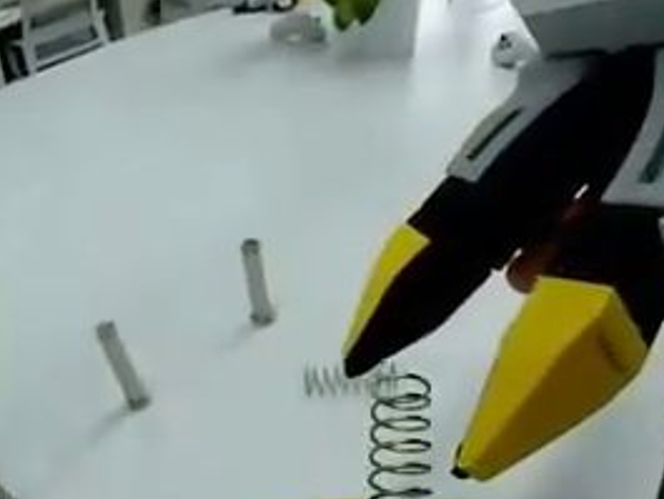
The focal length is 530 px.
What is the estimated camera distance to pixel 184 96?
719 millimetres

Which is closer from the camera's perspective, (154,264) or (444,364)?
(444,364)

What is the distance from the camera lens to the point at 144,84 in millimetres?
802

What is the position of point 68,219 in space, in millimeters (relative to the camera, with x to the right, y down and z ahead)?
(-253, -29, 462)

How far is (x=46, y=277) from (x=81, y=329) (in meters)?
0.086

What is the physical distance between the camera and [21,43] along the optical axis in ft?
7.977

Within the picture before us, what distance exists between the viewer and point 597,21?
134 mm

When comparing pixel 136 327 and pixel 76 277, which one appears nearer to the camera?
pixel 136 327

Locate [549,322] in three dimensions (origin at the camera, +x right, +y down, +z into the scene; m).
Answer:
(0.046, 0.016, 0.105)

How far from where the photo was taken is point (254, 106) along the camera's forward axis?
65.9 cm

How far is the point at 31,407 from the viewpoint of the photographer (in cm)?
28.4

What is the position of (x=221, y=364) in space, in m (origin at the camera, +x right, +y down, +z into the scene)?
(-0.068, 0.068, 0.310)

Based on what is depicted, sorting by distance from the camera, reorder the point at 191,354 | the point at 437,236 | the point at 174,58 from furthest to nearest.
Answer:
the point at 174,58
the point at 191,354
the point at 437,236

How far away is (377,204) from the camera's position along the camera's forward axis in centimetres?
44.7

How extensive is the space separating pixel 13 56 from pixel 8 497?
309.0cm

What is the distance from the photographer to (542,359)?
4.00 inches

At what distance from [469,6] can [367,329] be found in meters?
1.333

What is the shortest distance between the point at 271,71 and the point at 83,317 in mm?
551

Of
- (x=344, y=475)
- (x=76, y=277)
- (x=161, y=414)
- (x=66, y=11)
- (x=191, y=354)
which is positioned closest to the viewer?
(x=344, y=475)

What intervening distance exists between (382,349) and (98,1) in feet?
10.933

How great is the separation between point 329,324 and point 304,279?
0.049 metres

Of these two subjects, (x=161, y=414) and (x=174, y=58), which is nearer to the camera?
(x=161, y=414)

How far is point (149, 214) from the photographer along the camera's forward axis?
457 millimetres
